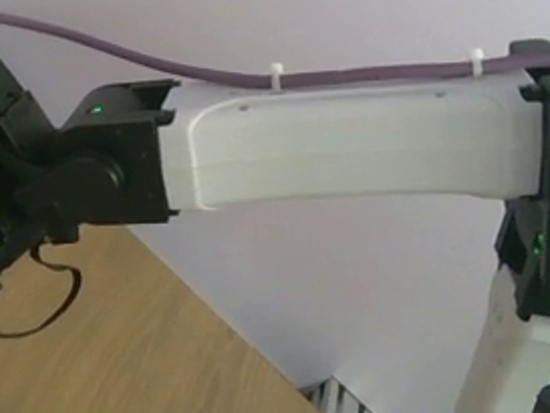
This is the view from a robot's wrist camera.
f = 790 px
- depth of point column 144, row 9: 75.4 cm
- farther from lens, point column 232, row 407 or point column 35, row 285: Point column 232, row 407
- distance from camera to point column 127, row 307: 68.3 cm
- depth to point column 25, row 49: 78.1 cm
